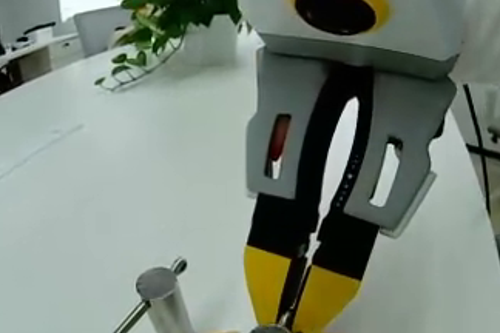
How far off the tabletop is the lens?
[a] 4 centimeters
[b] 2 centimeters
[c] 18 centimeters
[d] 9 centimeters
c
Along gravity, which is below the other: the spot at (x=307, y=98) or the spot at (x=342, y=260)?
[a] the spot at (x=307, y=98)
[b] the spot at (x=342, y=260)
b
